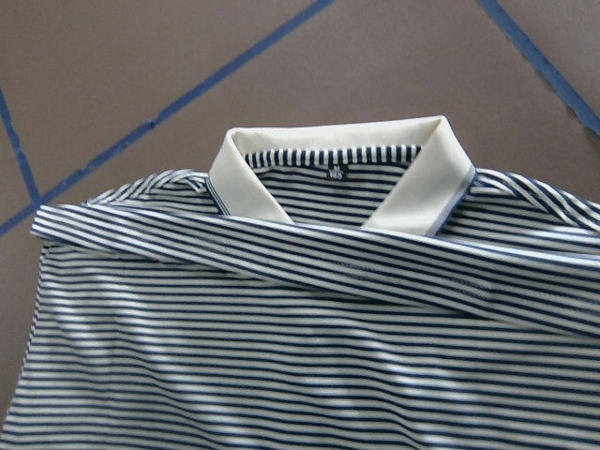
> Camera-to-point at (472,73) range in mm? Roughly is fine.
311 mm.
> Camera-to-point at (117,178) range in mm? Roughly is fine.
378 mm.
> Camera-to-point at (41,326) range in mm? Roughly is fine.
364 mm.
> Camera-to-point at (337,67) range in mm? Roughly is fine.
338 mm.
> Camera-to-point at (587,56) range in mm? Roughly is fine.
292 mm.
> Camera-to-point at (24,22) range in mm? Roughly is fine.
427 mm.
